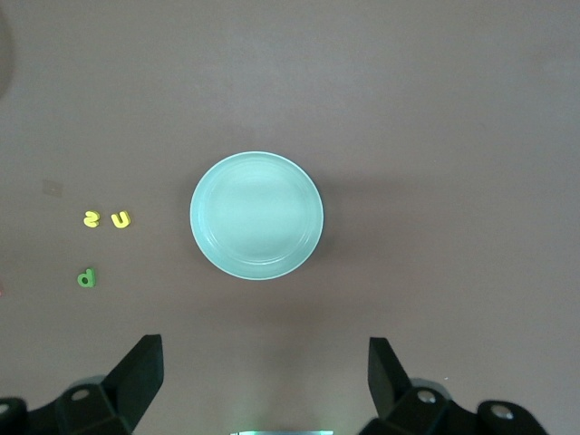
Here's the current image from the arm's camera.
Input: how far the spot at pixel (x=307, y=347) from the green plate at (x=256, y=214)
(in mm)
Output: 251 mm
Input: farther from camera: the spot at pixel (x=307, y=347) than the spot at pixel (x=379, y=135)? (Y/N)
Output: Y
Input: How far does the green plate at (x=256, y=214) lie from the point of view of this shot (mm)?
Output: 544 mm
